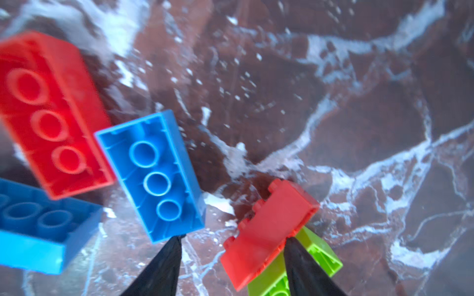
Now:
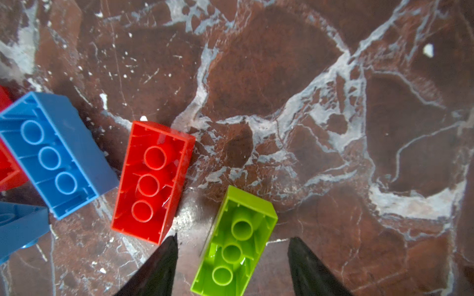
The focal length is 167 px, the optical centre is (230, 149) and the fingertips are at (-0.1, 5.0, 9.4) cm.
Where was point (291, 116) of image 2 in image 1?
[367, 178]
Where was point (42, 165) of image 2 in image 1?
[147, 189]
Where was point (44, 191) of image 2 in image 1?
[142, 215]
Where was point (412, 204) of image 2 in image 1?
[413, 257]
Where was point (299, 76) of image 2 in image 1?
[388, 148]
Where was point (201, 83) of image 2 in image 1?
[308, 129]
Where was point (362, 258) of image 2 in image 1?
[366, 287]
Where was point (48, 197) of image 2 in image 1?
[145, 221]
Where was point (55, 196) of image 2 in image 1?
[152, 221]
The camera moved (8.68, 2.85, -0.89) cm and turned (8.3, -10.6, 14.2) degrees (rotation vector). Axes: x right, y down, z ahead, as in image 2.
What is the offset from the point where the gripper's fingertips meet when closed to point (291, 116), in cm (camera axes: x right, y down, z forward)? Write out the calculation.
Same point in image 1: (367, 178)
Lens distortion: small
Without the rotation = (367, 178) rotated by (-8.3, 10.6, -14.2) degrees = (440, 165)
Parallax in x = 440 − 291 = 149 px
Pixels from centre = 440 − 230 = 210 px
Depth = (focal length × move right − pixels from centre × move ahead) / parallax = (167 × 8.68 − 210 × (-0.89)) / 149 = (1449.56 − (-186.9)) / 149 = 1636.46 / 149 = 11.0 cm
Right of the camera ≈ 4.0 cm
Down from the camera ≈ -2.0 cm
Offset = (right, down, depth) − fingertips = (4.0, -2.0, 11.0) − (-0.1, 5.0, 9.4) = (4.1, -7.0, 1.6) cm
If I closed now, would that point be between the fingertips? no
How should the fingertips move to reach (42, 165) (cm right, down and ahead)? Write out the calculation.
Same point in image 1: (147, 189)
Lens distortion: small
Without the rotation = (147, 189) rotated by (-8.3, 10.6, -14.2) degrees = (194, 227)
Parallax in x = 194 − 42 = 152 px
Pixels from centre = 194 − 230 = -36 px
Depth = (focal length × move right − pixels from centre × move ahead) / parallax = (167 × 8.68 − (-36) × (-0.89)) / 152 = (1449.56 − 32.04) / 152 = 1417.52 / 152 = 9.3 cm
Right of the camera = (x − centre x) × depth / focal length = (42 − 230) × 9.3 / 167 = -10.5 cm
Down from the camera = (y − centre y) × depth / focal length = (165 − 149) × 9.3 / 167 = 0.9 cm
Offset = (right, down, depth) − fingertips = (-10.5, 0.9, 9.3) − (-0.1, 5.0, 9.4) = (-10.4, -4.1, -0.1) cm
If I closed now, would that point be between the fingertips? no
